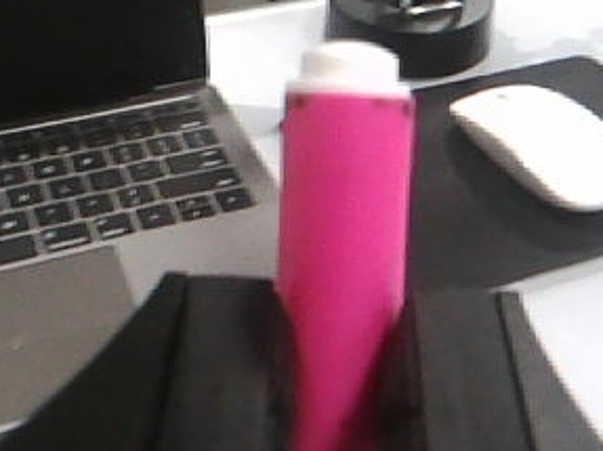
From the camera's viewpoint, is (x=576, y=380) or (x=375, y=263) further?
(x=576, y=380)

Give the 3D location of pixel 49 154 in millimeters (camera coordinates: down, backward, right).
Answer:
(-36, -519, -126)

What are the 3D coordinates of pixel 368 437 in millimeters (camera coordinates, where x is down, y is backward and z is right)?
(23, -113, 7)

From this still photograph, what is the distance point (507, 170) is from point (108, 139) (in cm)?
20.4

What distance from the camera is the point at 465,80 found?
1.970ft

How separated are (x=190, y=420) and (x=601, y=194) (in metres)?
0.423

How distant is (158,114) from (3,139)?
7.9 cm

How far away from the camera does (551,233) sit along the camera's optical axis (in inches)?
19.17

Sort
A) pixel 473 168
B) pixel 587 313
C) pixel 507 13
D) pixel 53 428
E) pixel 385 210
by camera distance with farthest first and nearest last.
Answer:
pixel 507 13 > pixel 473 168 > pixel 587 313 > pixel 385 210 > pixel 53 428

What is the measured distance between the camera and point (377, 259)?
0.109 m

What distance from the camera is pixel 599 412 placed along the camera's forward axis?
405 millimetres

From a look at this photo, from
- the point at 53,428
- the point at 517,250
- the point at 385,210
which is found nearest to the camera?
the point at 53,428

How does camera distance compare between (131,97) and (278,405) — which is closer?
(278,405)

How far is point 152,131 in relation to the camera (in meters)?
0.537

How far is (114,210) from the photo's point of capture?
1.591 ft

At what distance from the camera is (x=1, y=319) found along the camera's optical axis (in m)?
0.428

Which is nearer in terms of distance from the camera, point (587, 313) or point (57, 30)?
point (587, 313)

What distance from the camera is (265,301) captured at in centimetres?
11.2

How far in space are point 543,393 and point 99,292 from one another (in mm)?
361

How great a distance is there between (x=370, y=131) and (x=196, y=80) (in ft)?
1.562

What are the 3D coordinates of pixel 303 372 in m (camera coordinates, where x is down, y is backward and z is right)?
(0.015, -0.111, 0.000)

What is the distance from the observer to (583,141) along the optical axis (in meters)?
0.509
